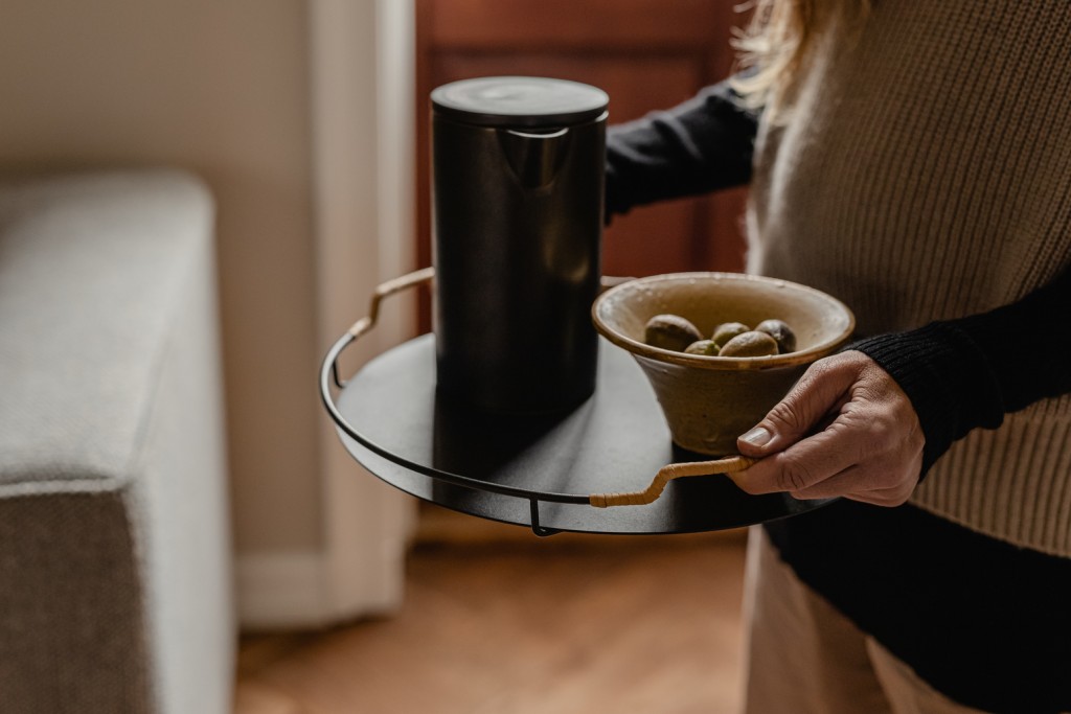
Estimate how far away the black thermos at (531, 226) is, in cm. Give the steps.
Edges: (518, 76), (518, 416)
Physical size across the view ≈ 20.5 cm
Size in pixels = 416 − 76 = 340 px
Focal length ≈ 1110 px
Depth = focal length × physical size ÷ size in pixels = 1110 × 20.5 ÷ 340 = 66.9 cm
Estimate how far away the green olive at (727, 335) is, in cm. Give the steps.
Edges: (714, 344), (746, 325)
Physical size across the view ≈ 2.2 cm
Size in pixels = √((746 − 714)² + (344 − 325)²) = 37 px
Depth = focal length × physical size ÷ size in pixels = 1110 × 2.2 ÷ 37 = 66.0 cm
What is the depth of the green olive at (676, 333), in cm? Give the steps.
Edges: (646, 323), (702, 339)
Physical size across the view ≈ 3.3 cm
Size in pixels = √((702 − 646)² + (339 − 323)²) = 58 px
Depth = focal length × physical size ÷ size in pixels = 1110 × 3.3 ÷ 58 = 63.2 cm
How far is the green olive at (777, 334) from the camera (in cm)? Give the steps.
Edges: (764, 320), (795, 351)
Physical size across the view ≈ 2.5 cm
Size in pixels = √((795 − 764)² + (351 − 320)²) = 44 px
Depth = focal length × physical size ÷ size in pixels = 1110 × 2.5 ÷ 44 = 63.1 cm
